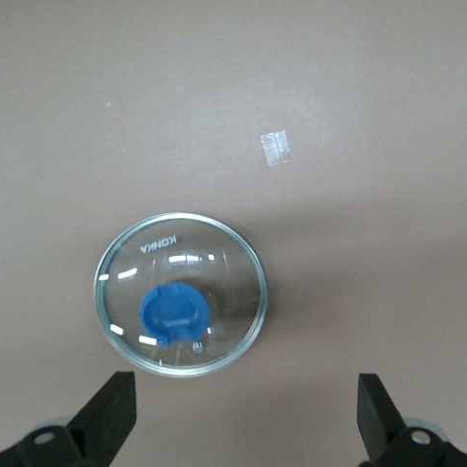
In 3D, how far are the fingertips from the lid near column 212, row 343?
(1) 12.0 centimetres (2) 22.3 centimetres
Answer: (2)
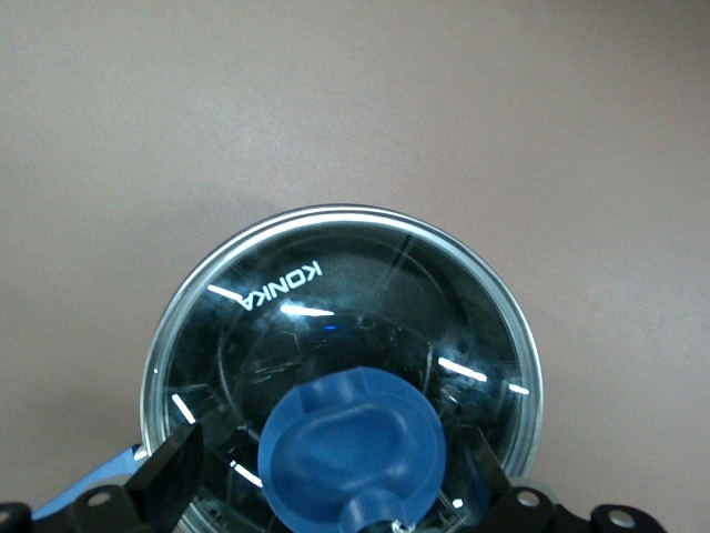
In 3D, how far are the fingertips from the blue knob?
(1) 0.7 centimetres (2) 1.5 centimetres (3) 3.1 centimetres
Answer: (3)
